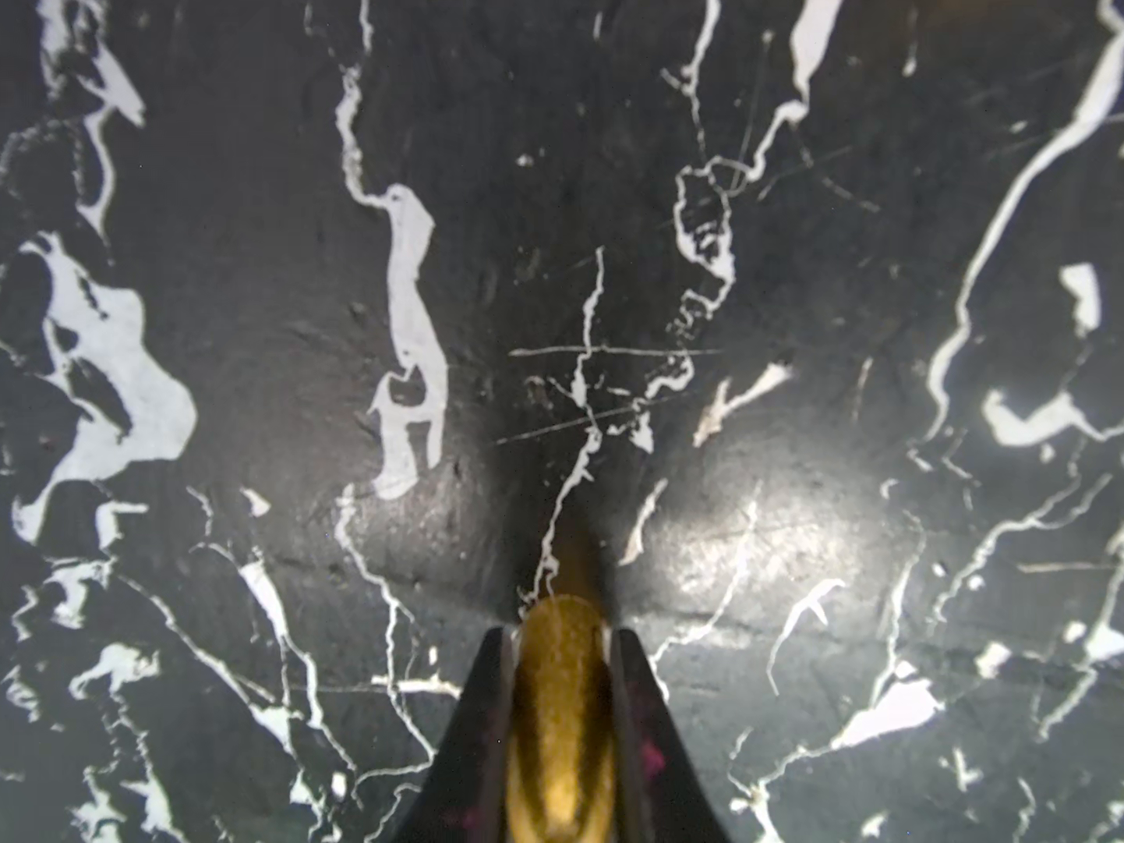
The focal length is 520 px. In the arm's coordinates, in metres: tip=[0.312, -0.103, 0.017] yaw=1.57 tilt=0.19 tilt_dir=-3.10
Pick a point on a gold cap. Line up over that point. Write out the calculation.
Gold cap: at (560, 703)
Going straight down, the gripper lands at: (572, 660)
Gap right in the image ≈ -0.001 m
Gap up in the image ≈ 0.007 m, ignoring height (the point only appears below the landing spot because of the viewpoint)
Image right, in the arm's axes = (cos(yaw), sin(yaw)) = (cos(1.57), sin(1.57)) = (0.001, 1.000)
Image up, in the arm's axes = (-sin(yaw), cos(yaw)) = (-1.000, 0.001)
Move = gap right × image right + gap up × image up = -0.001 × (0.001, 1.000) + 0.007 × (-1.000, 0.001) = (-0.007, -0.001) m
New position = tip + move = (0.312, -0.103) + (-0.007, -0.001) = (0.305, -0.104) m
Distance to move = √((-0.007)² + (-0.001)²) = 0.007 m
Already lined up (within 0.02 m)? 0.007 < 0.02, so yes
